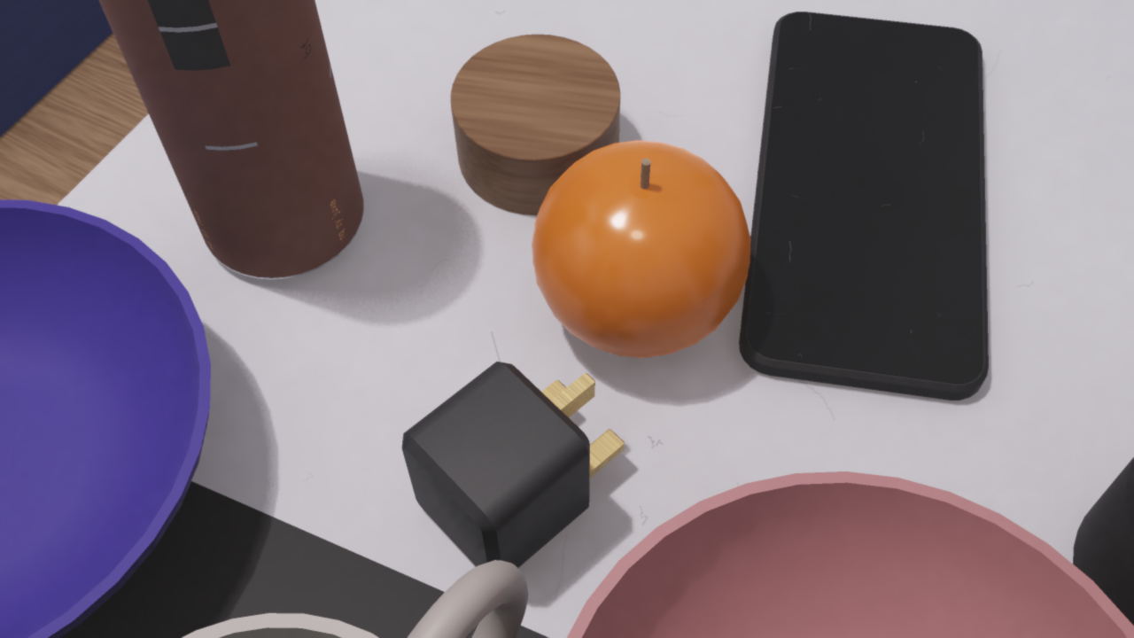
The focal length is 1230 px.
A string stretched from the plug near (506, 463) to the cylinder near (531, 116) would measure 13.0 centimeters.
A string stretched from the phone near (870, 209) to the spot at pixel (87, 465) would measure 25.2 centimeters.
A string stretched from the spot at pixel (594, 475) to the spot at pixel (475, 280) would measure 7.8 centimeters.
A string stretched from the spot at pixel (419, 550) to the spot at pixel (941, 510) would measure 14.1 centimeters.
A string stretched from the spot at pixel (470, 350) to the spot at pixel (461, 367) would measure 0.7 centimeters.
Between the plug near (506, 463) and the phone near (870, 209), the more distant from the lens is the phone.
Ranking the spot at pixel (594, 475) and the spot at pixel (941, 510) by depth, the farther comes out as the spot at pixel (594, 475).
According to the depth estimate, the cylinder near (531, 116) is 39.1 centimeters from the camera.
